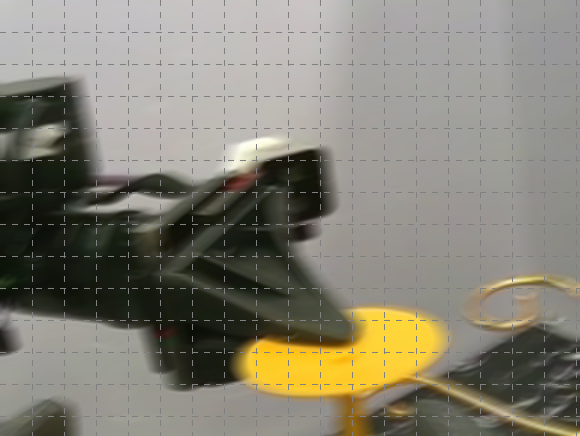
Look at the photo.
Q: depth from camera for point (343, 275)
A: 88.6 centimeters.
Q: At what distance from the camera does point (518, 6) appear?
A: 89.8 centimeters.
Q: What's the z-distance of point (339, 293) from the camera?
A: 88.8 centimeters.
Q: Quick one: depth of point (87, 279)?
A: 36.7 centimeters.
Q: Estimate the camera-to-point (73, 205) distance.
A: 38.5 centimeters.
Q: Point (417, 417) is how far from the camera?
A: 13.5 centimeters.
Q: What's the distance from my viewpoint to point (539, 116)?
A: 92.3 centimeters.
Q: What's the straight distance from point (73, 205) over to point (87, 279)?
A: 4.1 centimeters.
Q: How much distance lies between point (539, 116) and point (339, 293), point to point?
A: 31.1 centimeters.
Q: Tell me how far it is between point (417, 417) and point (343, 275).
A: 75.2 centimeters.
